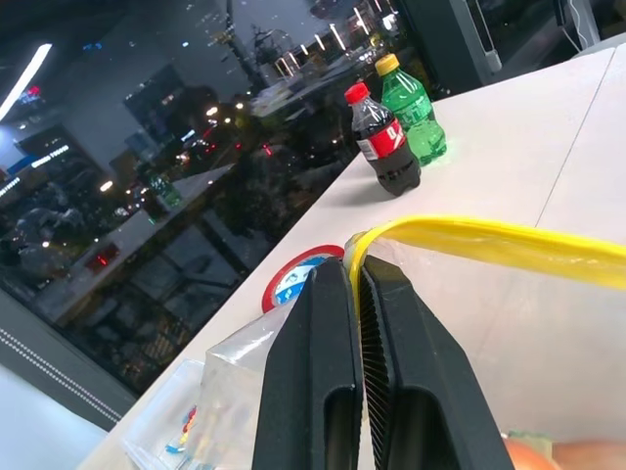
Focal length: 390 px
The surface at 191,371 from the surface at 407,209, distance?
Somewhere around 34.1 cm.
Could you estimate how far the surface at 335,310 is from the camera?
The surface at 335,310 sits about 7.1 cm away.
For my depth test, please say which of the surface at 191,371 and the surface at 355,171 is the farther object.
The more distant is the surface at 355,171.
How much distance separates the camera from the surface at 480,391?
Maybe 6.1 cm.
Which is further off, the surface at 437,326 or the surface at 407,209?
The surface at 407,209 is further.
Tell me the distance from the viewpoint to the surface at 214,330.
Depth: 56.1 cm.
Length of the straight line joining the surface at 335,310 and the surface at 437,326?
About 1.9 cm apart.
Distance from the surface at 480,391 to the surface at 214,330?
Estimated: 53.9 cm.
